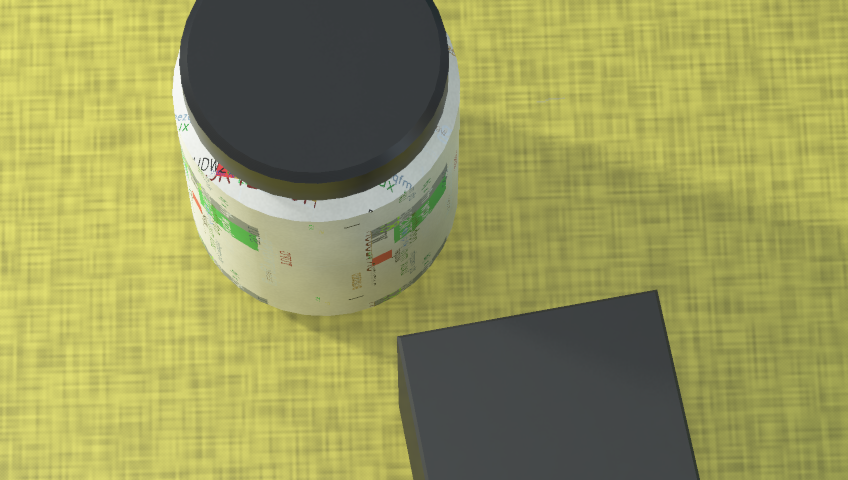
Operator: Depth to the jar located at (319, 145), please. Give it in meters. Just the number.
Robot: 0.819
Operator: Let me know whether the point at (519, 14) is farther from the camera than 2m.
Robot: no
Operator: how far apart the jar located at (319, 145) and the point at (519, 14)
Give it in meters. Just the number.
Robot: 0.130
